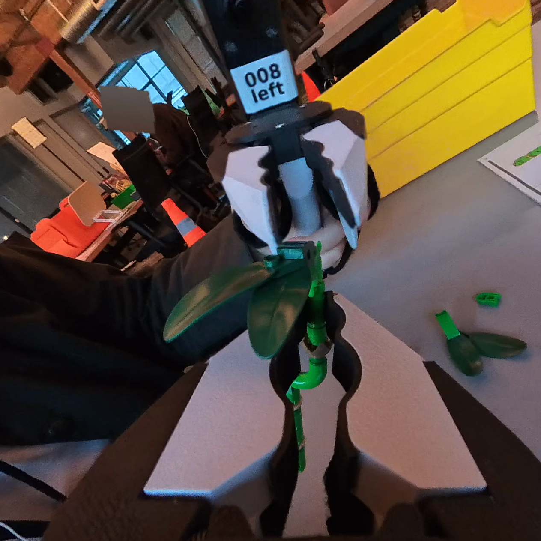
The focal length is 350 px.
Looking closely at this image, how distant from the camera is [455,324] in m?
0.220

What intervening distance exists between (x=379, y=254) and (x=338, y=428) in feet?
0.967

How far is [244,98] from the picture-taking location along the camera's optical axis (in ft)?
0.861

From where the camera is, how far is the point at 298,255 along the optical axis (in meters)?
0.106

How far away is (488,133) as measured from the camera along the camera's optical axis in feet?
1.201

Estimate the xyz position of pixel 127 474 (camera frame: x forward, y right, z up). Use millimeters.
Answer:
(66, -27, -40)

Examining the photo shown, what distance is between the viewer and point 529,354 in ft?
0.566

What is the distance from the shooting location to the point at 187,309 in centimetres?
10.1

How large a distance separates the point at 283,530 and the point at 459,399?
0.587ft

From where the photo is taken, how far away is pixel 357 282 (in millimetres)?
333

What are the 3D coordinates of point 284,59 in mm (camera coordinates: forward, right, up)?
(248, 12, 132)

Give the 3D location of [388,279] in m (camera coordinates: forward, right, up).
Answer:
(0.305, 0.109, -0.009)

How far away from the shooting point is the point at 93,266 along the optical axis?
1.426 ft

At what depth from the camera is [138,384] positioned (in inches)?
15.09
